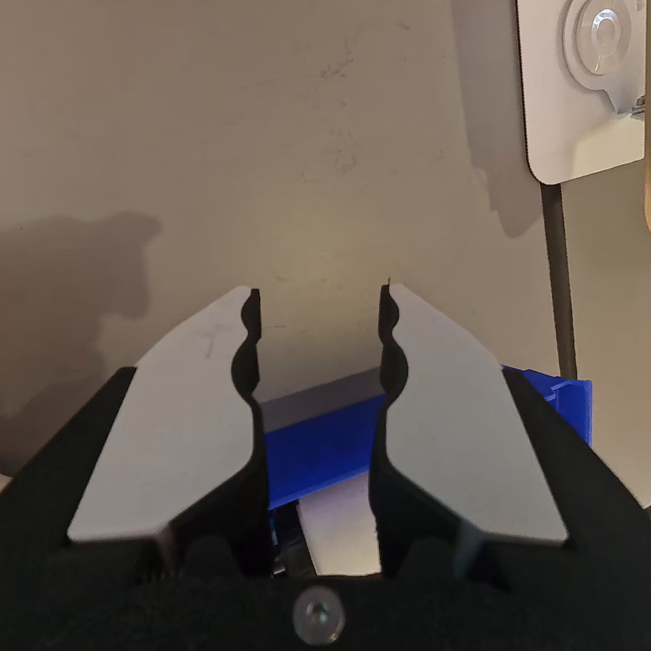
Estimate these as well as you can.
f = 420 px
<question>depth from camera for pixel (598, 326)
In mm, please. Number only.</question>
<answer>459</answer>
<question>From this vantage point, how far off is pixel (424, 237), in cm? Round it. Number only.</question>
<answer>36</answer>
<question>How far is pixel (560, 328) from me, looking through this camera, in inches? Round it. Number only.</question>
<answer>17</answer>
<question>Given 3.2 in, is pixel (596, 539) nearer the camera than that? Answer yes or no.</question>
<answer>yes</answer>
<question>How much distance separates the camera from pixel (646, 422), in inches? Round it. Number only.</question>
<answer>21</answer>
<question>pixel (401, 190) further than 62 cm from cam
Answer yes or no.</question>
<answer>no</answer>
